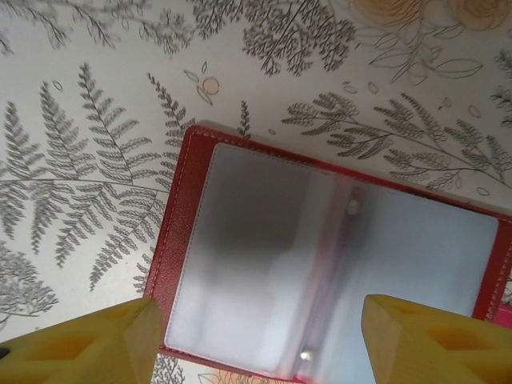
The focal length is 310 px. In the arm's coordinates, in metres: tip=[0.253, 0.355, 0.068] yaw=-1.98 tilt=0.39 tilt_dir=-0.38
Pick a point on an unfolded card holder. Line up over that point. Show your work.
Unfolded card holder: at (264, 256)
Spot straight below the gripper: (262, 262)
Error right in the picture ≈ 0.001 m
Error up in the picture ≈ 0.003 m
Picture right, in the arm's axes = (cos(yaw), sin(yaw)) = (cos(-1.98), sin(-1.98)) = (-0.398, -0.917)
Picture up, in the arm's axes = (-sin(yaw), cos(yaw)) = (0.917, -0.398)
Move = error right × picture right + error up × picture up = 0.001 × (-0.398, -0.917) + 0.003 × (0.917, -0.398) = (0.002, -0.002) m
Goal = tip + move = (0.253, 0.355) + (0.002, -0.002) = (0.255, 0.353) m
Distance to move = √(0.002² + (-0.002)²) = 0.003 m
Lined up to begin with (within 0.02 m)? 0.003 < 0.02, so yes
